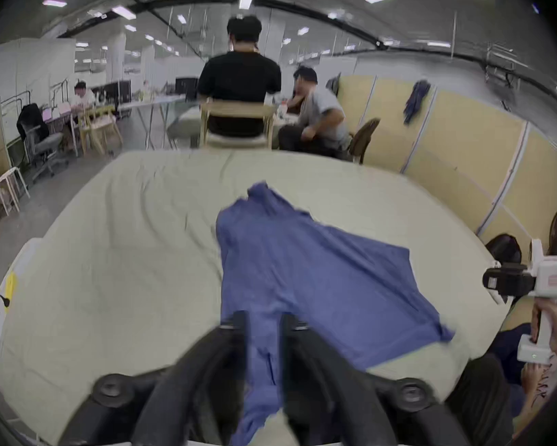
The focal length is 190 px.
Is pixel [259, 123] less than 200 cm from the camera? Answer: Yes.
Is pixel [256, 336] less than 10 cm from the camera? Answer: No.
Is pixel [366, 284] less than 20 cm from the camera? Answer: No.
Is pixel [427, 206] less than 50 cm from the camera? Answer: No.
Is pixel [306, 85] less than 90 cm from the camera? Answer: No.
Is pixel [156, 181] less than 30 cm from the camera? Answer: No.
